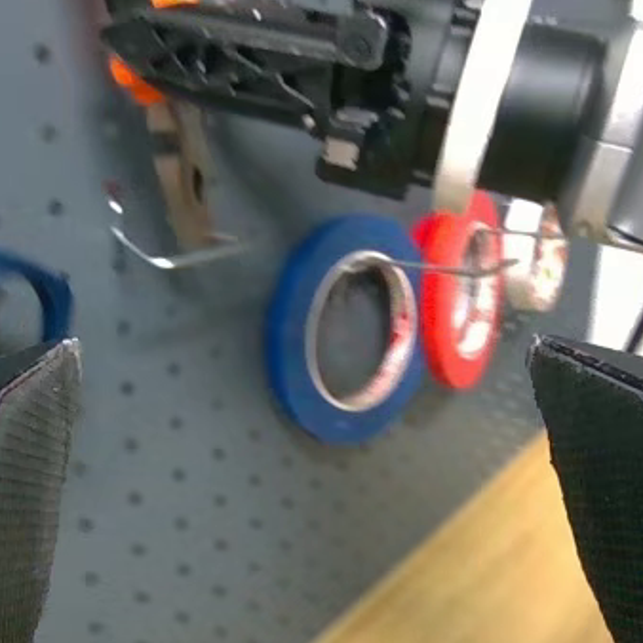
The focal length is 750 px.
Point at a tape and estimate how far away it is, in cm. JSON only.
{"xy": [354, 244], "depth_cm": 36.4}
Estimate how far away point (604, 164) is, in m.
0.190
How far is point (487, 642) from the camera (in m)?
0.425
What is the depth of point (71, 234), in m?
0.261
